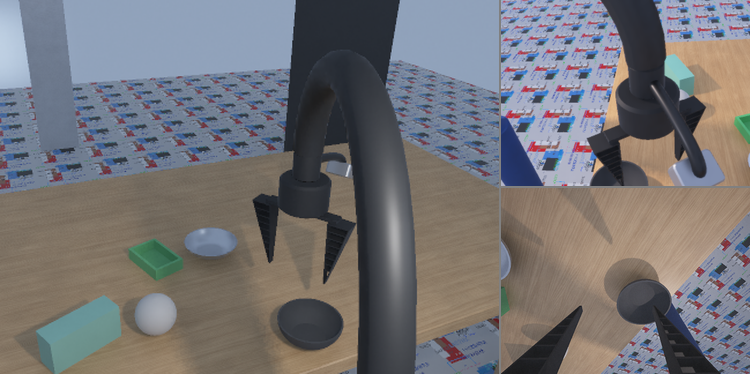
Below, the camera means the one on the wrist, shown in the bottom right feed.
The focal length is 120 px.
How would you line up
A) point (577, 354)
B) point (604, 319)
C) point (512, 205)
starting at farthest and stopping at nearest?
point (577, 354) → point (604, 319) → point (512, 205)

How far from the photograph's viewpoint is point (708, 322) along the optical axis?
4.752ft

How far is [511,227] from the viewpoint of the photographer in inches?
7.87

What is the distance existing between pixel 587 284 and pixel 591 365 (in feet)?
0.97

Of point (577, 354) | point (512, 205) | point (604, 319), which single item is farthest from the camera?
point (577, 354)

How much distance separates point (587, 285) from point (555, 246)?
91 mm

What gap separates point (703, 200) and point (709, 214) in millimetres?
25

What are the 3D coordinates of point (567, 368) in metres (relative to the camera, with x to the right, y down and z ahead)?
(-0.187, 0.282, 0.386)

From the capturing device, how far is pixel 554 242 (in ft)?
0.70

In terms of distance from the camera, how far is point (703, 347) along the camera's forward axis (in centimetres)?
166.5

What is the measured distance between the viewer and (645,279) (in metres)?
0.22

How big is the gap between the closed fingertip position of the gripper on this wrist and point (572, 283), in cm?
13.1

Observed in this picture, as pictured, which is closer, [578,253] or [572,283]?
[578,253]

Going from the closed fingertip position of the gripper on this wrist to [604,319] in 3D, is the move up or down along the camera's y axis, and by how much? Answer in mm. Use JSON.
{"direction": "down", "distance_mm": 57}

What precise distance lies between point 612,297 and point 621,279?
1.91 inches

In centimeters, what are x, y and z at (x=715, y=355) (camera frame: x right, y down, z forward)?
(131.0, 109.7, 175.3)

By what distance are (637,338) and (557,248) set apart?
157.3 centimetres

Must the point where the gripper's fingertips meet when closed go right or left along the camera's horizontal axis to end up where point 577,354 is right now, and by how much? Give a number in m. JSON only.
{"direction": "left", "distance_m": 0.130}

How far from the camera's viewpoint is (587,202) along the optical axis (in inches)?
7.38

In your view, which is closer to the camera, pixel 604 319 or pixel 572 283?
pixel 572 283

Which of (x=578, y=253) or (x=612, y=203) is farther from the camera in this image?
(x=578, y=253)

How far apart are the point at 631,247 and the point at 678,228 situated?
87 mm

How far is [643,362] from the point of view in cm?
177.2

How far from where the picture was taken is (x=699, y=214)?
0.654 ft

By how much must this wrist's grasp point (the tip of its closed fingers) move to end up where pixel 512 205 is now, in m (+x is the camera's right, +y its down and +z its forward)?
(-0.164, -0.157, 0.016)

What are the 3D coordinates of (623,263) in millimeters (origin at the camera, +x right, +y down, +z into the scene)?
(-4, -34, 234)

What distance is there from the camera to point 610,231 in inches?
8.15
